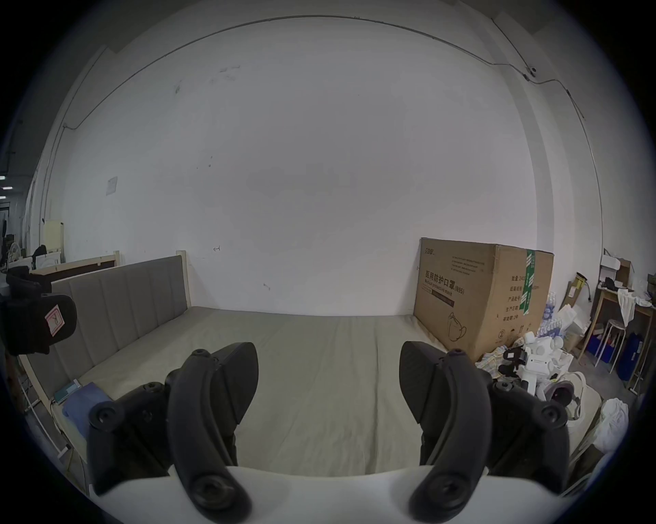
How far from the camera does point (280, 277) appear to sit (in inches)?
43.52

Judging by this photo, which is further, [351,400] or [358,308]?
[358,308]

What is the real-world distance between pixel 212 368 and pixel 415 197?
121.5 centimetres

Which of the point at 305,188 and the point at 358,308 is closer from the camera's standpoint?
the point at 305,188

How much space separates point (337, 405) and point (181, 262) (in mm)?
1194

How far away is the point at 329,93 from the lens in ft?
3.07

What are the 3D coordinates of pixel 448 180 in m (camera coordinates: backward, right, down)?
(-1.020, 0.772, -0.523)

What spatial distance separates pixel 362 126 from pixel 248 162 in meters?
0.72

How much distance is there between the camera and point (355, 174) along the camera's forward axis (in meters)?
1.02

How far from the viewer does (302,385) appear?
1.771ft

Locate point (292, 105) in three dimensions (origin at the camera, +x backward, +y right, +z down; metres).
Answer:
(-0.949, -0.219, -0.986)

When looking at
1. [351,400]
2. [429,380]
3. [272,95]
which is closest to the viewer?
[429,380]

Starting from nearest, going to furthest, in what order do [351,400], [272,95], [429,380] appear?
[429,380], [351,400], [272,95]

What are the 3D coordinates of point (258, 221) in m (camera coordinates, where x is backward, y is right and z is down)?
(-1.057, -0.397, -0.237)

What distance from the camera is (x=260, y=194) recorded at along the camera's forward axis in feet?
3.39

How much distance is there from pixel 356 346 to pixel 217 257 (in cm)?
94.6

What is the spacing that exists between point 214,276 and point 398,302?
1.18m

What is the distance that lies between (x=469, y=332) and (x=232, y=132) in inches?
65.24

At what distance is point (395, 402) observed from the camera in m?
0.46

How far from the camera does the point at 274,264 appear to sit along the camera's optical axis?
3.588 feet

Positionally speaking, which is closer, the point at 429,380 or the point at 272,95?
the point at 429,380

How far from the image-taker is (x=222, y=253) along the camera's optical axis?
107.9 centimetres

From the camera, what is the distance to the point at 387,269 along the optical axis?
111.1cm
